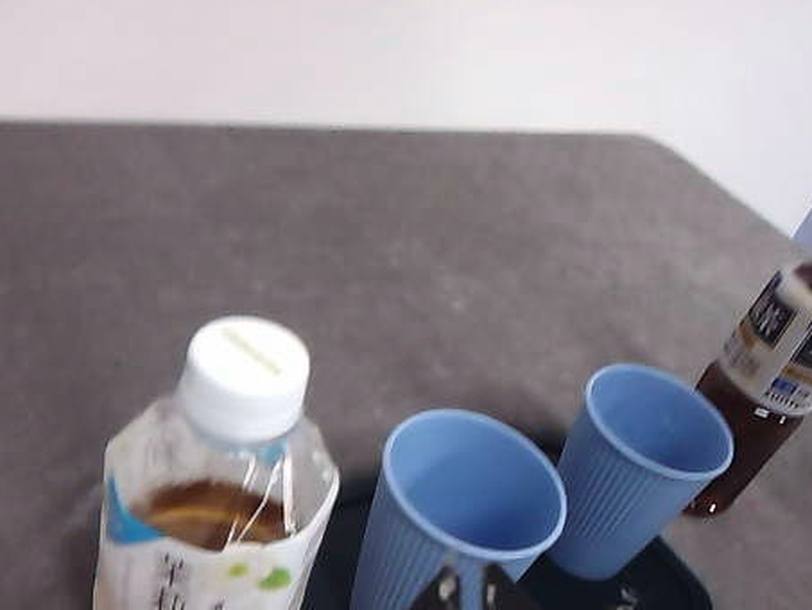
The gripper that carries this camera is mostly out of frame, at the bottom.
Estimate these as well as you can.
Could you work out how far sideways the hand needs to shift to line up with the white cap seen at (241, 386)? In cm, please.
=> left 5.8cm
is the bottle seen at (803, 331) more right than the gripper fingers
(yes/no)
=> yes
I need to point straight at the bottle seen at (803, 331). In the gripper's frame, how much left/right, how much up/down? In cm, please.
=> right 18.2cm / down 5.3cm
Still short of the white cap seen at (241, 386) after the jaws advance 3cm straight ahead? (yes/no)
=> yes
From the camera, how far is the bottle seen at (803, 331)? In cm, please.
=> approx. 45.2cm
